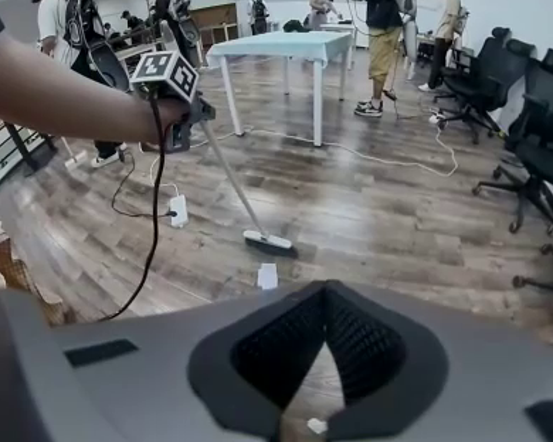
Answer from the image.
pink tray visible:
no
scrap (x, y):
(267, 276)
